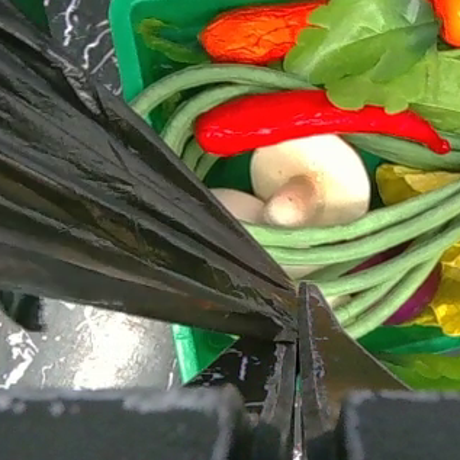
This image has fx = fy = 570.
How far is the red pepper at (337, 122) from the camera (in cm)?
34.3
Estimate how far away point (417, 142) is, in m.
0.367
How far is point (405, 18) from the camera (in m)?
0.339
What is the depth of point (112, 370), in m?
0.384
